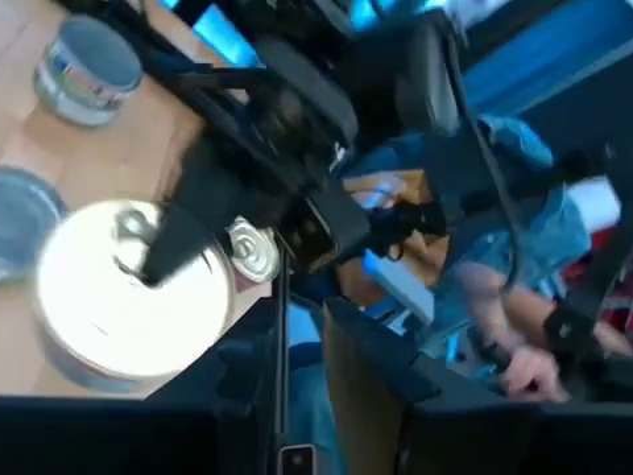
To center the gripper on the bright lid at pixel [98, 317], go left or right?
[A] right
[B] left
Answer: [B] left
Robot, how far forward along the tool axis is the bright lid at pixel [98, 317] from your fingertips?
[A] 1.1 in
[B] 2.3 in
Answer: [B] 2.3 in
